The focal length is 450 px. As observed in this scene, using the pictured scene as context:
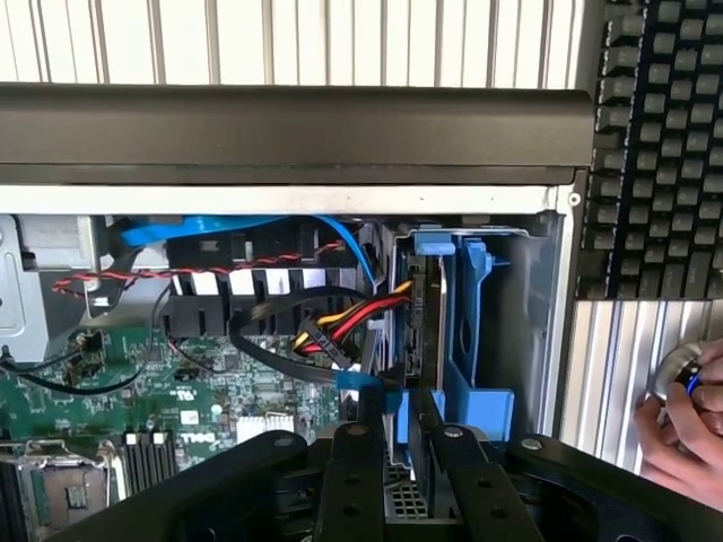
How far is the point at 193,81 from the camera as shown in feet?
1.062

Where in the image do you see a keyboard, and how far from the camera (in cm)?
(660,146), 31.3 cm

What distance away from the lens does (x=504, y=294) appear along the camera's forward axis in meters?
0.249

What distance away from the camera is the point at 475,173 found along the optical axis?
0.173 m

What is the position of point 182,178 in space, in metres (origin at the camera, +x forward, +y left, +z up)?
(0.168, 0.068, 0.037)

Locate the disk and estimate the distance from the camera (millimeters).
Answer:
[426, 322], 203 millimeters

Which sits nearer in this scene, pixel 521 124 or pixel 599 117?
pixel 521 124

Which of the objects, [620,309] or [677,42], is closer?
[677,42]

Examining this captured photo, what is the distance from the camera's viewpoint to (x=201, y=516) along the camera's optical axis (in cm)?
7.7

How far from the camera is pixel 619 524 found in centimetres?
7.8

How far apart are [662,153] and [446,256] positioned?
0.658ft

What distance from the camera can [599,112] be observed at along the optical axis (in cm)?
31.4

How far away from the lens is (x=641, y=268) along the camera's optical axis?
1.092 ft

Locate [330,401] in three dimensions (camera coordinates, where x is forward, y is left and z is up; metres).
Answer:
(0.357, 0.025, -0.101)

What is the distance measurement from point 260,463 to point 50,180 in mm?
145

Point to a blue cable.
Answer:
(226, 225)

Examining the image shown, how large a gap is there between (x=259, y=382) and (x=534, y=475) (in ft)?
0.938

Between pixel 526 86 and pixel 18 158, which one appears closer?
pixel 18 158

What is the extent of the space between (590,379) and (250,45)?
39.0cm

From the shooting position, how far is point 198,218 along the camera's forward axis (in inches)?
7.02
